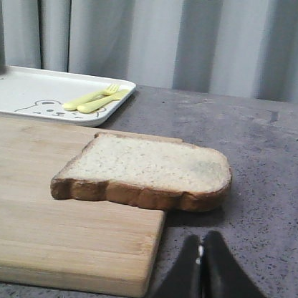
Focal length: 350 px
What depth does the camera see the bread at <148, 173> at? No need to be exact. Don't use digits.

Thirty centimetres.

how much to nudge the hand left or right for the bread at <148, 173>
No need to be exact. Don't use digits.

Left by five centimetres.

